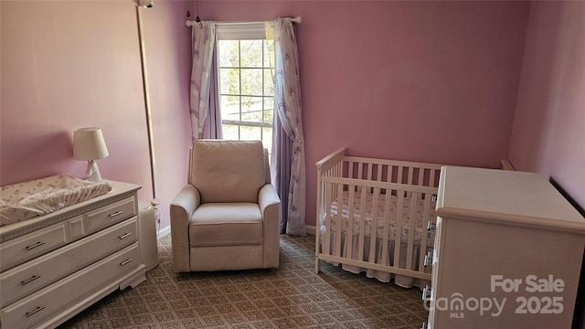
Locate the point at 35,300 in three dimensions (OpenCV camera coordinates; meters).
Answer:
(-1.36, 0.72, 2.05)

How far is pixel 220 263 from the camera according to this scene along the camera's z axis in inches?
112

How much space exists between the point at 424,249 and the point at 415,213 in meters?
0.26

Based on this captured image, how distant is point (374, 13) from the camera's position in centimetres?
316

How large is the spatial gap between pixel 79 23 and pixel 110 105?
1.95 ft

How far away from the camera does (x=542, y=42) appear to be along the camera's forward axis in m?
2.32

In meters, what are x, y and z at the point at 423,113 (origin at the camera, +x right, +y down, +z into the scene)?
(1.07, -0.41, 3.16)

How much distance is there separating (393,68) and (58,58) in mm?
2442

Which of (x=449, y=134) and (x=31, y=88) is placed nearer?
(x=31, y=88)

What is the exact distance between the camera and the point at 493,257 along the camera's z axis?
4.63 feet

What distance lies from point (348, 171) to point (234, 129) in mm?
1308

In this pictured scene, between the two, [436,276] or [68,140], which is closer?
[436,276]

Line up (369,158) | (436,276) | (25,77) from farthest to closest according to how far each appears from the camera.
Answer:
(369,158), (25,77), (436,276)

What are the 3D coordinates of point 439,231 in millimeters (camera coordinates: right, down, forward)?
(591, 271, 1559)

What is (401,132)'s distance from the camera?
3.26m

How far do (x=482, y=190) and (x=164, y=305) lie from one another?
205 cm

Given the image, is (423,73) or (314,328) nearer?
(314,328)

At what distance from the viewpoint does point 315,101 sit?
11.5 feet

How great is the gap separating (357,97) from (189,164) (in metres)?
1.55

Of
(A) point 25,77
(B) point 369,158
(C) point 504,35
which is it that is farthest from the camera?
(B) point 369,158

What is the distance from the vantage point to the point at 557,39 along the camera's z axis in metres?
2.04

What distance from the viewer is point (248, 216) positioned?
2.86 metres

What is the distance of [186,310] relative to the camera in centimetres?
250
